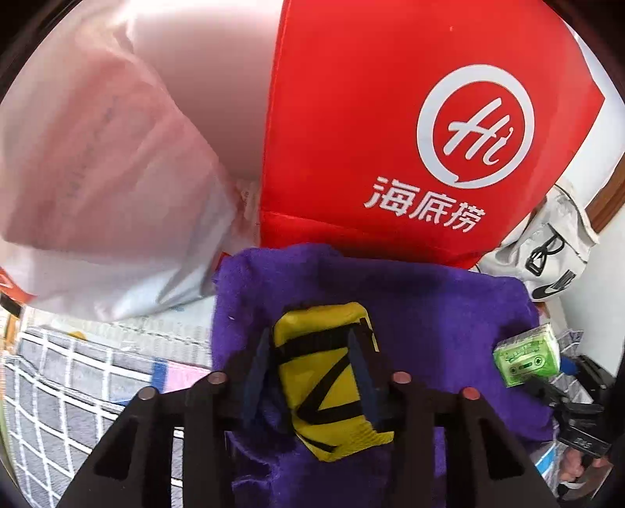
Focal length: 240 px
Pick the nearer of the spot at [415, 292] and the pouch at [332, 379].
=> the pouch at [332, 379]
Distance, the pouch at [332, 379] to the spot at [415, 292]?
=> about 11.3 centimetres
how far away is the spot at [207, 102] from the spot at [477, 140]
=> about 20.5 centimetres
Is the spot at [388, 294] nearer the camera than the spot at [265, 344] is? Reply YES or NO.
=> NO
closer to camera: the spot at [207, 102] or the spot at [377, 127]?
=> the spot at [377, 127]
